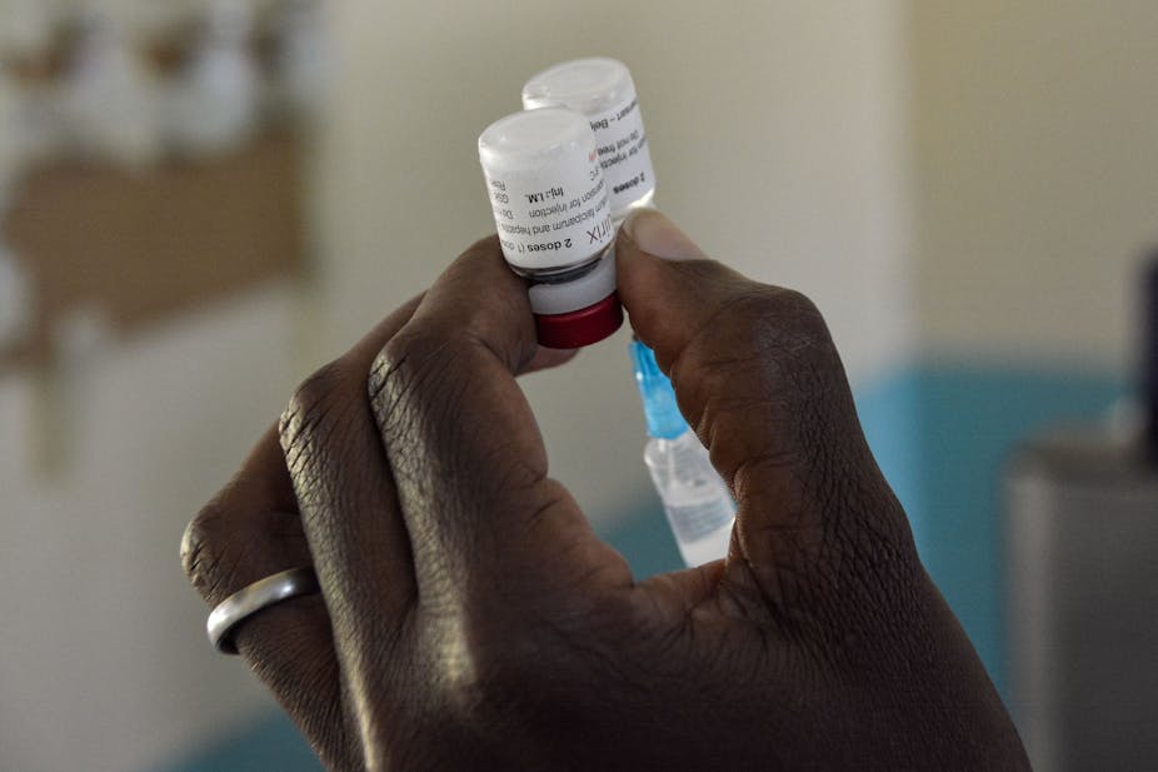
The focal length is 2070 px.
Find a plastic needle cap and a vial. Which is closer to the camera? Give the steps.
Plastic needle cap: at (657, 396), depth ≈ 37.2 cm
Vial: at (554, 222), depth ≈ 31.3 cm
Comparison: 31.3 < 37.2
Closer: vial
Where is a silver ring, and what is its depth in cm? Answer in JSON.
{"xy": [256, 603], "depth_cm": 30.1}
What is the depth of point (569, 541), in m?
0.27
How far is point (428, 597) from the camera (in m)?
0.28
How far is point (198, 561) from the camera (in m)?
0.31
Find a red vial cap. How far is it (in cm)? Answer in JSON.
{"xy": [580, 325], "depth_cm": 32.5}
